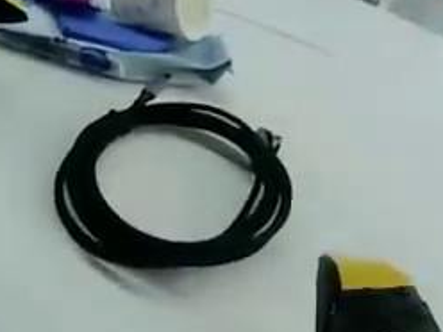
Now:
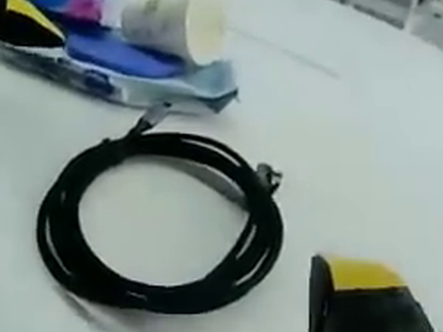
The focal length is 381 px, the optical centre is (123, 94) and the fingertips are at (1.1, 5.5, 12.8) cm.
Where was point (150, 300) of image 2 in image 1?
[174, 257]
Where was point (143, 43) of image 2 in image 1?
[133, 21]
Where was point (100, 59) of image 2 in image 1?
[95, 37]
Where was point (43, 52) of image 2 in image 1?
[37, 33]
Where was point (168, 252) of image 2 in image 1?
[187, 212]
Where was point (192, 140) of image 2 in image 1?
[197, 108]
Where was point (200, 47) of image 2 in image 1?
[191, 23]
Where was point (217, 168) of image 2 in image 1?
[220, 134]
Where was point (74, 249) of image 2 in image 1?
[98, 213]
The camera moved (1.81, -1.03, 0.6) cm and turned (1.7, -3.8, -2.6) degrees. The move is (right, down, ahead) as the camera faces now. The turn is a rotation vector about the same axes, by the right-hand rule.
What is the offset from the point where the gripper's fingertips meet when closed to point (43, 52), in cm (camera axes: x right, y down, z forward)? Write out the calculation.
Same point in image 1: (37, 33)
Lens distortion: small
Without the rotation = (37, 33) rotated by (-1.7, 3.8, 2.6) degrees = (66, 42)
Parallax in x = 66 - 43 = 23 px
Pixels from centre = 66 - 123 = -57 px
Depth = (focal length * move right - pixels from centre * move ahead) / parallax = (381 * 1.81 - (-57) * 0.6) / 23 = (689.61 - (-34.2)) / 23 = 723.81 / 23 = 31.5 cm
Right of the camera = (x - centre x) * depth / focal length = (43 - 123) * 31.5 / 381 = -6.6 cm
Down from the camera = (y - centre y) * depth / focal length = (52 - 94) * 31.5 / 381 = -3.5 cm
From the fingertips = (right, down, depth) - fingertips = (-6.6, -3.5, 31.5) - (1.1, 5.5, 12.8) = (-7.7, -9.0, 18.7) cm
Between the fingers? no
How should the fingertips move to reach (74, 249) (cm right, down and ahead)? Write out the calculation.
Same point in image 1: (98, 213)
Lens distortion: noticeable, but triangulation still works here
Without the rotation = (98, 213) rotated by (-1.7, 3.8, 2.6) degrees = (118, 224)
Parallax in x = 118 - 74 = 44 px
Pixels from centre = 118 - 123 = -5 px
Depth = (focal length * move right - pixels from centre * move ahead) / parallax = (381 * 1.81 - (-5) * 0.6) / 44 = (689.61 - (-3)) / 44 = 692.61 / 44 = 15.7 cm
Right of the camera ~ -2.2 cm
Down from the camera ~ 6.9 cm
From the fingertips = (right, down, depth) - fingertips = (-2.2, 6.9, 15.7) - (1.1, 5.5, 12.8) = (-3.3, 1.4, 2.9) cm
Between the fingers? no
